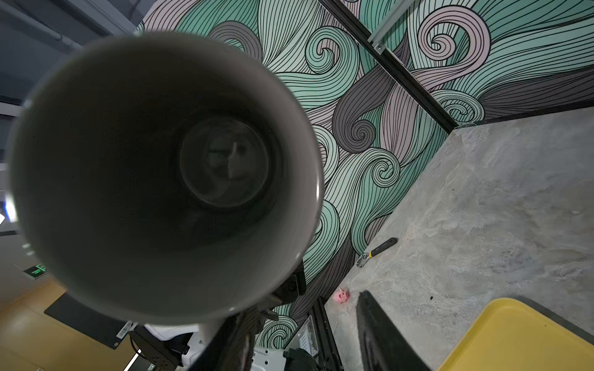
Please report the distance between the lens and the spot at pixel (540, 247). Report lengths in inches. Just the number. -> 13.0
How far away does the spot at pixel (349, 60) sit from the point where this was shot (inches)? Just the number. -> 26.9
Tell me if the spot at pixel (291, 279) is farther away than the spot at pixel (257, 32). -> no
